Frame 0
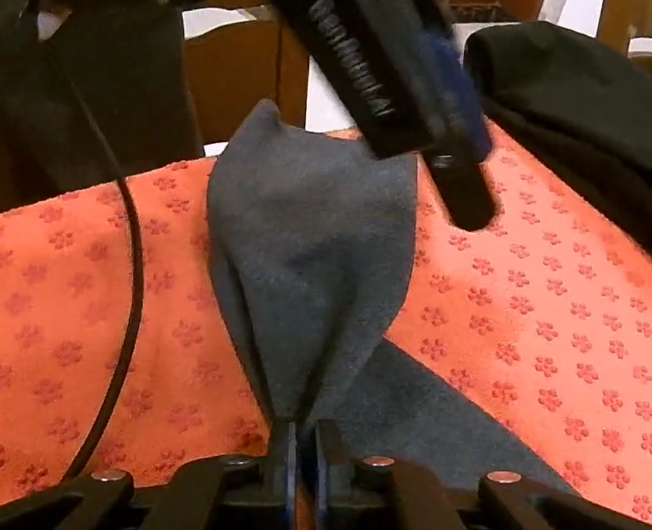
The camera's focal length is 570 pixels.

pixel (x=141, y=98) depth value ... 32.3 centimeters
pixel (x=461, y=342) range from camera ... 24.9 centimeters
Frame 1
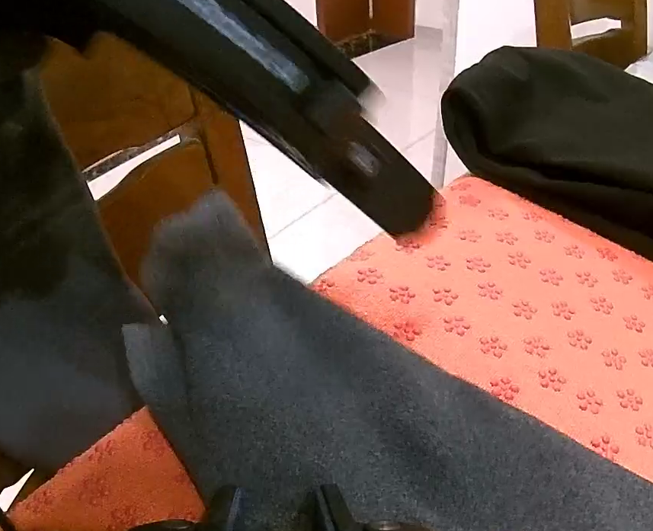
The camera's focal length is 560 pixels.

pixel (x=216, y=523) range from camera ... 9.6 centimeters
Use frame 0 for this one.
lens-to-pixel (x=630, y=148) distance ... 32.3 centimeters
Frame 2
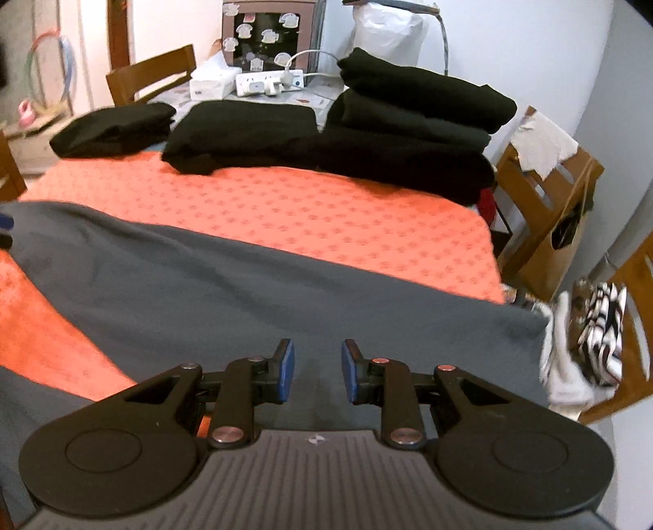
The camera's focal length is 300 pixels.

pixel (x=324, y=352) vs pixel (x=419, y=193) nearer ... Pixel (x=324, y=352)
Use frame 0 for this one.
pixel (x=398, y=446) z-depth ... 17.9 centimeters
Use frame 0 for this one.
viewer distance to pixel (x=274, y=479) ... 9.6 centimeters
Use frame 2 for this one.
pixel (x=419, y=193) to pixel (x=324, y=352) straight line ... 29.7 centimeters
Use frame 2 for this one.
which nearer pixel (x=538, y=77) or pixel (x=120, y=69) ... Pixel (x=120, y=69)
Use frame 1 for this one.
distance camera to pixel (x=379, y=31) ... 347.3 centimeters
